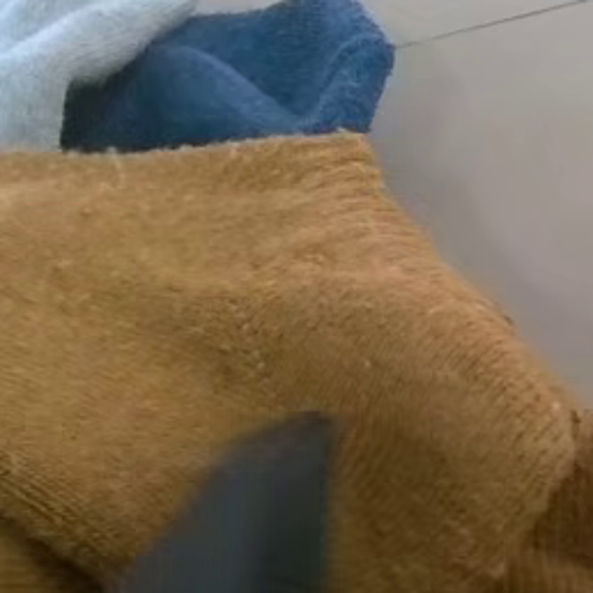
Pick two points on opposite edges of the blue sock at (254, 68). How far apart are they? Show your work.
True size: about 6.4 cm
Opposite edges: (103, 81), (394, 57)
Size in pixels = sqrt((394 - 103)^2 + (81 - 57)^2) = 292 px
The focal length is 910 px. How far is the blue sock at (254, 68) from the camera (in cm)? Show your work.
Distance = focal length * true size / size in pixels = 910 * 6.4 / 292 = 19.9 cm
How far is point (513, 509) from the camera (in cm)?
9.9
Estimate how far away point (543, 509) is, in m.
0.10
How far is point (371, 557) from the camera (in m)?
0.10
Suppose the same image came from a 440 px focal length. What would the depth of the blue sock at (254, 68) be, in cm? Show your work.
Distance = focal length * true size / size in pixels = 440 * 6.4 / 292 = 9.6 cm
